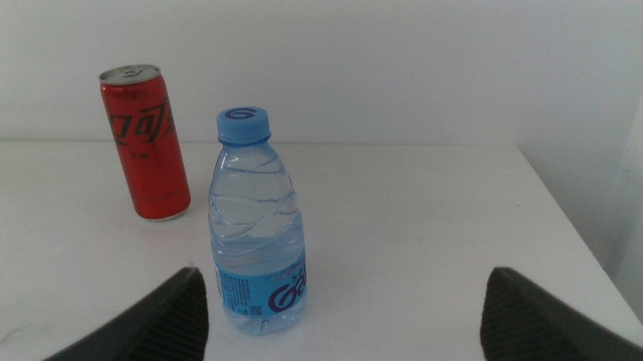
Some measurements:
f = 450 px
<question>How far ahead, along the approach direction, is the bottle from the gripper fingers in centimetres?</question>
<answer>15.9 cm</answer>
<question>Determine the vertical component, in the gripper camera image, of the red can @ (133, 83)'s offset from the gripper's pointing line. Answer in centimetres.</question>
<answer>up 1.6 cm</answer>
<question>What's the sideways correction so the jaws line up with the bottle in centimetres?</question>
<answer>left 4.7 cm</answer>
<question>If we only count the gripper's forward direction, how far is the red can from the fingertips in centimetres?</question>
<answer>30.3 cm</answer>
<question>left or right of the gripper, the red can?</question>
<answer>left</answer>
